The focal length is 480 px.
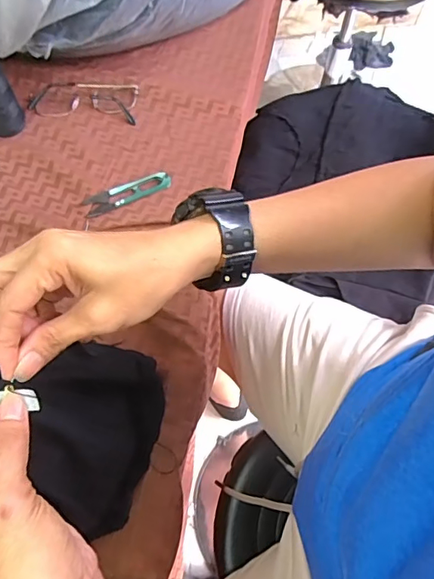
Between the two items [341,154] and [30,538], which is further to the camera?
[341,154]

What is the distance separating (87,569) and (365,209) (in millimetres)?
282

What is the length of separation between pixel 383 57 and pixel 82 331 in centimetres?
146.3

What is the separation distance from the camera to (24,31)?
479mm

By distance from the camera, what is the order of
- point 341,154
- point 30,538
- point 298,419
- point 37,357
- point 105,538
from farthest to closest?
point 341,154, point 298,419, point 105,538, point 37,357, point 30,538

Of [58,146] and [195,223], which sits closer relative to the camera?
[195,223]

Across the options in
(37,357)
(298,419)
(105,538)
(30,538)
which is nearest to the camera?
(30,538)

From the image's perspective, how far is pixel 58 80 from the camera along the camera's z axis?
574 mm

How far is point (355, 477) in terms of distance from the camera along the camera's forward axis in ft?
1.199

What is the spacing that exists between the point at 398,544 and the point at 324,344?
26.2cm

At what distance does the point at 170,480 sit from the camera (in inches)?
16.29

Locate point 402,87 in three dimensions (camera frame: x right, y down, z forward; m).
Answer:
(0.554, -0.604, 1.491)

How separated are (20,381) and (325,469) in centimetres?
29.7

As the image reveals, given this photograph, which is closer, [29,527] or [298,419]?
[29,527]

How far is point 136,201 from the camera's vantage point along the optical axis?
1.723 ft

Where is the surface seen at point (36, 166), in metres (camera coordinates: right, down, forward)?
(-0.206, -0.139, 0.534)

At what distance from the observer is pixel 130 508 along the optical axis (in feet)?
1.316

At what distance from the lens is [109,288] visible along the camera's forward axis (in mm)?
275

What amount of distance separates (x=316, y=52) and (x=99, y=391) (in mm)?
1418

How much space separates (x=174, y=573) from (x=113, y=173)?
0.649 m

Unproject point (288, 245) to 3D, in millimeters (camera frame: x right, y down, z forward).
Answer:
(47, -29, 324)

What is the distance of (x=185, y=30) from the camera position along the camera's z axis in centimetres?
60.9

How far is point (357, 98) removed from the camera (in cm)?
75.2
